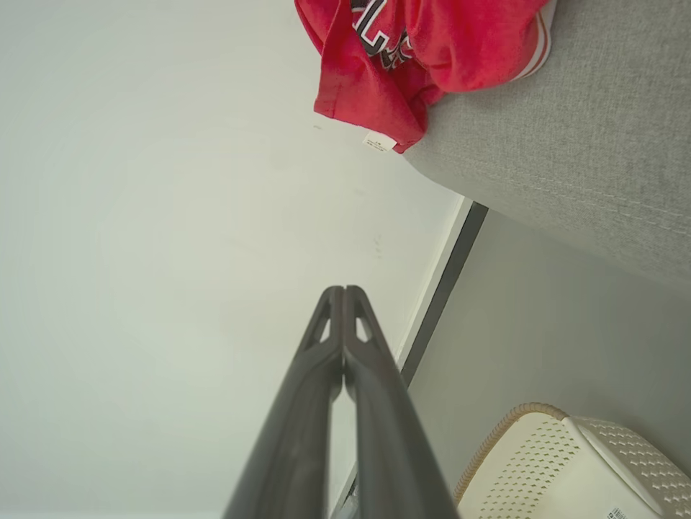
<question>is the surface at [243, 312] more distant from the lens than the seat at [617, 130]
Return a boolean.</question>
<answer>True</answer>
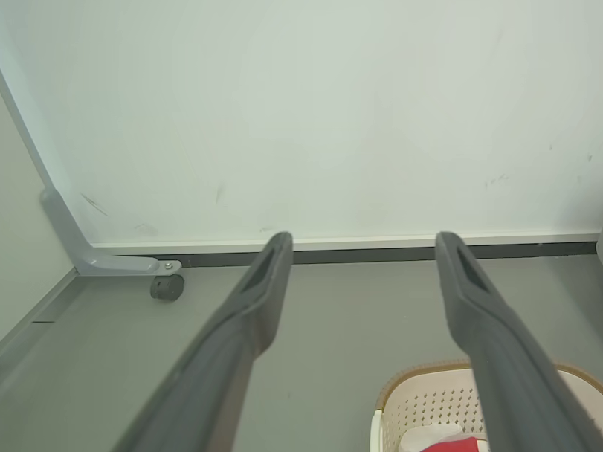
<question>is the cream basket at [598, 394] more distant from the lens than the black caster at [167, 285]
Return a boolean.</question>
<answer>False</answer>
